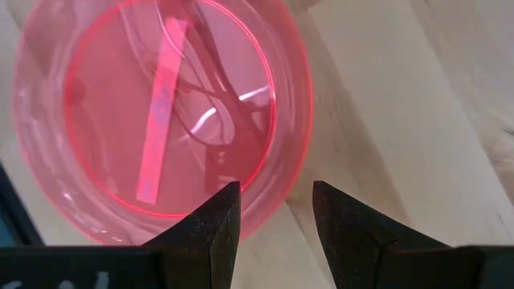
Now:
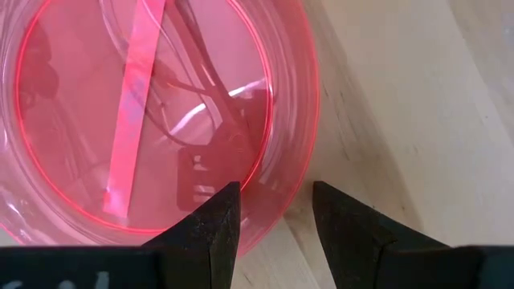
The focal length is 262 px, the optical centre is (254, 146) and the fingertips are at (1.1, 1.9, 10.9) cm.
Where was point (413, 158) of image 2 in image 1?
[395, 154]
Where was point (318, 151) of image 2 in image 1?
[314, 148]
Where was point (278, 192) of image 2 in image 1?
[280, 181]
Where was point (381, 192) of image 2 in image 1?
[371, 184]
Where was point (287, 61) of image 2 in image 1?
[286, 69]
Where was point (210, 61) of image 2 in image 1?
[223, 70]
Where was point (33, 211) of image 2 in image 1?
[82, 199]
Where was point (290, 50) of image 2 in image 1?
[288, 61]
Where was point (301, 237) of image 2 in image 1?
[301, 218]
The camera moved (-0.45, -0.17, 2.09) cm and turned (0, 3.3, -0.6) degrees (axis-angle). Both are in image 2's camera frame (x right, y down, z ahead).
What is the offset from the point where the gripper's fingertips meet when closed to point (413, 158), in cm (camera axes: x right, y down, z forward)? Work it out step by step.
Same point in image 1: (395, 154)
Lens distortion: small
Corrected for the turn = (395, 154) rotated by (0, -3.3, 0.6) degrees = (376, 155)
Disparity in x = 376 - 413 = -37 px
Pixels from centre = 376 - 254 = 122 px
Depth = (focal length * move right - pixels from centre * move ahead) / disparity = (262 * (-0.45) - 122 * 2.09) / (-37) = (-117.9 - 254.98) / (-37) = -372.88 / (-37) = 10.1 cm
Right of the camera = (x - centre x) * depth / focal length = (413 - 254) * 10.1 / 262 = 6.1 cm
Down from the camera = (y - centre y) * depth / focal length = (158 - 146) * 10.1 / 262 = 0.5 cm
Offset = (right, down, depth) - fingertips = (6.1, 0.5, 10.1) - (1.1, 1.9, 10.9) = (5.0, -1.4, -0.8) cm
Is that point where the fingertips would close? no
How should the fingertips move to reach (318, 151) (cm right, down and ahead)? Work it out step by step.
Same point in image 1: (314, 148)
Lens distortion: small
Corrected for the turn = (314, 148) rotated by (0, -3.3, 0.6) degrees = (298, 149)
Disparity in x = 298 - 318 = -20 px
Pixels from centre = 298 - 254 = 44 px
Depth = (focal length * move right - pixels from centre * move ahead) / disparity = (262 * (-0.45) - 44 * 2.09) / (-20) = (-117.9 - 91.96) / (-20) = -209.86 / (-20) = 10.5 cm
Right of the camera = (x - centre x) * depth / focal length = (318 - 254) * 10.5 / 262 = 2.6 cm
Down from the camera = (y - centre y) * depth / focal length = (151 - 146) * 10.5 / 262 = 0.2 cm
Offset = (right, down, depth) - fingertips = (2.6, 0.2, 10.5) - (1.1, 1.9, 10.9) = (1.5, -1.7, -0.4) cm
Is that point where the fingertips would close? maybe
